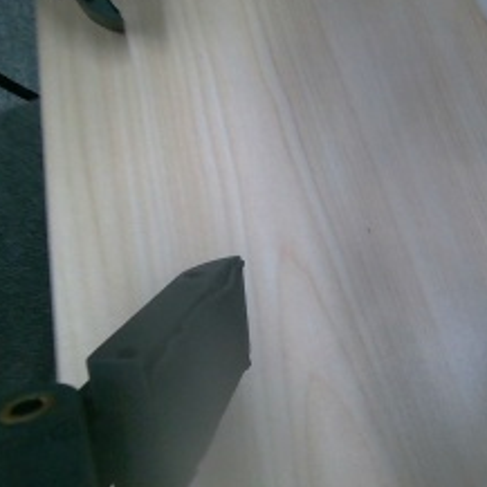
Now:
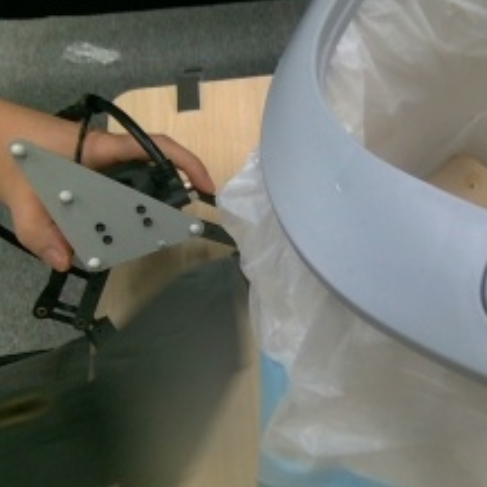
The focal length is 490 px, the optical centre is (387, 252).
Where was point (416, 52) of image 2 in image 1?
out of view
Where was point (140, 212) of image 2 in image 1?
out of view
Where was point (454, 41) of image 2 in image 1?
out of view
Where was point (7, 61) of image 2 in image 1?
out of view
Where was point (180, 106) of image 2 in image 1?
out of view
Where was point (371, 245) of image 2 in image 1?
out of view
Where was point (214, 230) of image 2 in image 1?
out of view
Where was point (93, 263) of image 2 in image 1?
out of view
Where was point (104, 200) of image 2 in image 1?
out of view
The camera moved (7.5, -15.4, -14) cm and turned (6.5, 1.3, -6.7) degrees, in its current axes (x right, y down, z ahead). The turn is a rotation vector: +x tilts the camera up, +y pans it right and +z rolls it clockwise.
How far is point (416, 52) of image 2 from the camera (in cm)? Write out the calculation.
In image 1: out of view, so can't triangulate
Depth ≈ 20.9 cm
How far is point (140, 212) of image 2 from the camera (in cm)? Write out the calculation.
In image 1: out of view, so can't triangulate
Depth ≈ 26.0 cm
